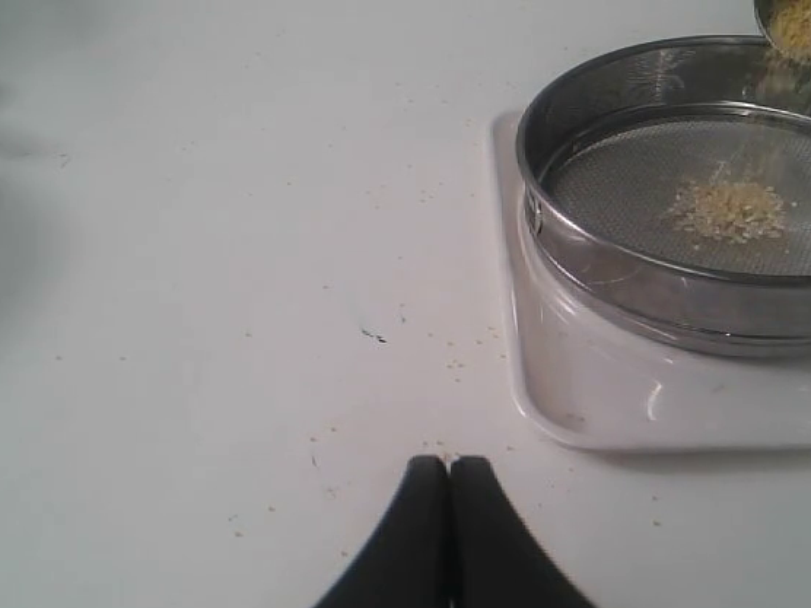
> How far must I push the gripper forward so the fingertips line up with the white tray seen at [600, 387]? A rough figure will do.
17 cm
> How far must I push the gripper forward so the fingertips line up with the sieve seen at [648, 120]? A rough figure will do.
34 cm
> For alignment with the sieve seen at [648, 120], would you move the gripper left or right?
right
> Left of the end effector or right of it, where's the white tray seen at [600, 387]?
right
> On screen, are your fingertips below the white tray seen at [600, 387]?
yes
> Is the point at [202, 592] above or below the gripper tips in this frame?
below
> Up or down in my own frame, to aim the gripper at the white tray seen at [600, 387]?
down
